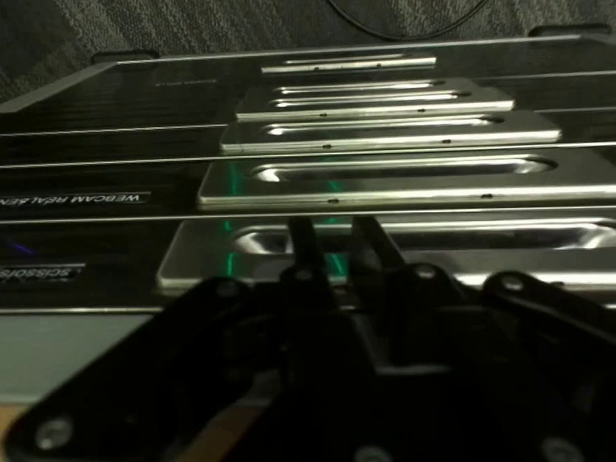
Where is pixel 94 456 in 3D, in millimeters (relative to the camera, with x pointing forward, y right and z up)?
(71, -31, -33)

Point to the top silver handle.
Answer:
(516,241)

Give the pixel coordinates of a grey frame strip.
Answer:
(25, 358)

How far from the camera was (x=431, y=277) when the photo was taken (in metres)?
0.126

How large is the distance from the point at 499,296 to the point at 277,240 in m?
0.087

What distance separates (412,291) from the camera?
0.392 feet

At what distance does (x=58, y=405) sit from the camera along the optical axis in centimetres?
8.0

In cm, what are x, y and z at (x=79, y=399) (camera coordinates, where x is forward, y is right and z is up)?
(8.1, -3.8, -2.8)

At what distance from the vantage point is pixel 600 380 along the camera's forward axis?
0.109 meters

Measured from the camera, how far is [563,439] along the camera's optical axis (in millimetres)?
72

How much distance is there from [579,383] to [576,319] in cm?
1.4

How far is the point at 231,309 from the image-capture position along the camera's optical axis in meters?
0.110

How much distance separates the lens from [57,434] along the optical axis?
74 mm

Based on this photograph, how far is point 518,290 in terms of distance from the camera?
0.121 m
